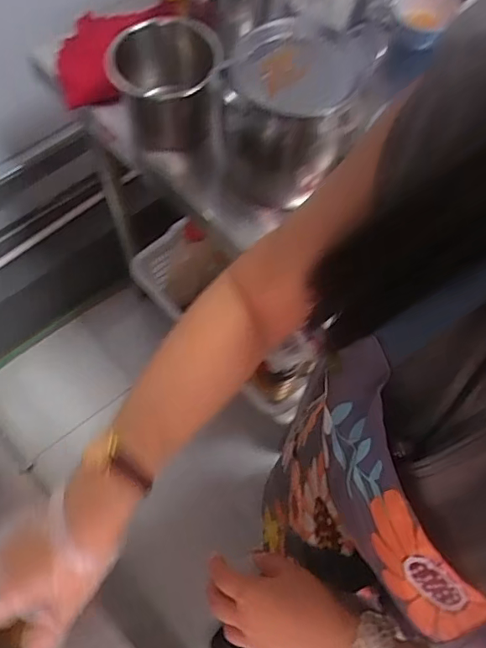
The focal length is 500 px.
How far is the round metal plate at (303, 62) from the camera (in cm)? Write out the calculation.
Edges: (230, 68), (374, 68)
Actual size ≈ 17.8 cm
Size in the image = 374 − 230 = 144 px
Distance = focal length × actual size ÷ size in the image = 500 × 17.8 ÷ 144 = 61.8 cm
